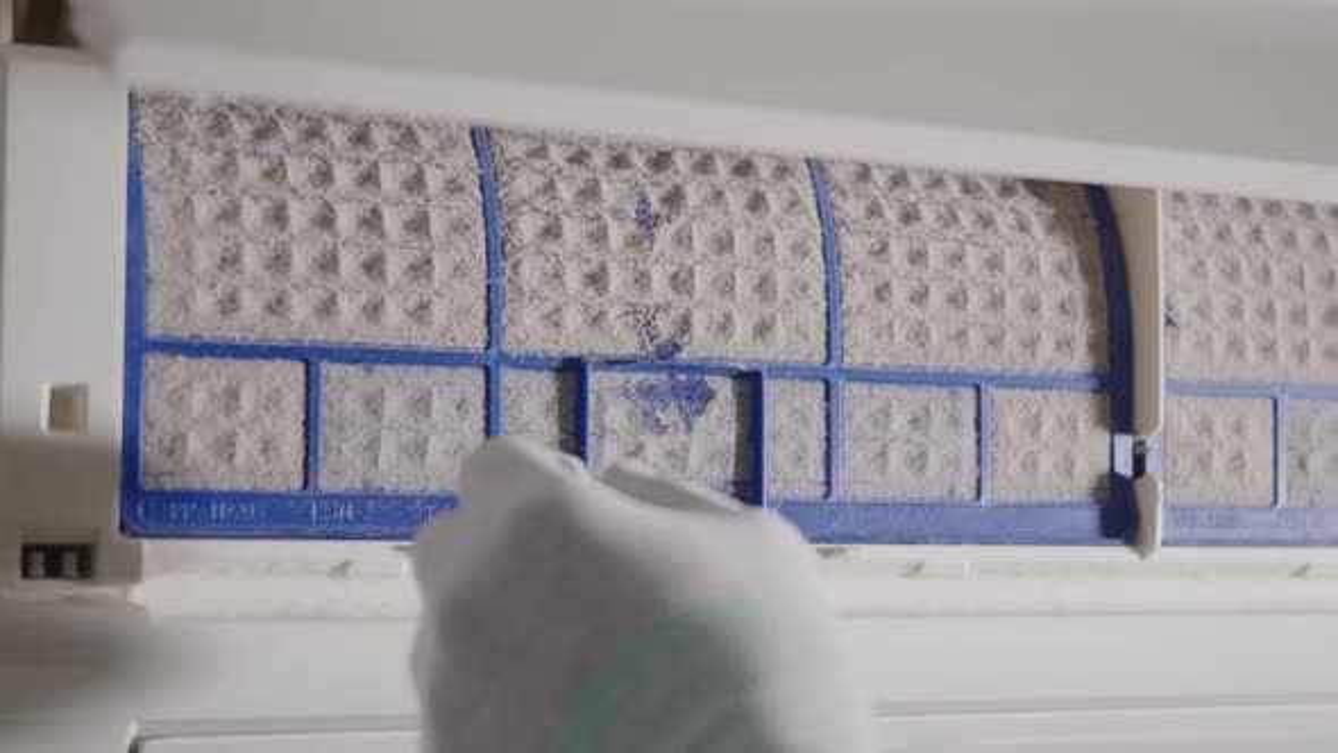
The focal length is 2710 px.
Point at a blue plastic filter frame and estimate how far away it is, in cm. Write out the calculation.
Location: (808, 518)
Opposite edges: (128, 402), (1128, 422)
Span in the image = sqrt((1128 - 128)^2 + (422 - 402)^2) = 1000 px
Physical span: about 32.0 cm
Distance from the camera = focal length * physical span / span in the image = 2710 * 32.0 / 1000 = 86.7 cm
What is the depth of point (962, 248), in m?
0.894
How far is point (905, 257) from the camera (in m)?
0.885
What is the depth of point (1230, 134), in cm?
83.4
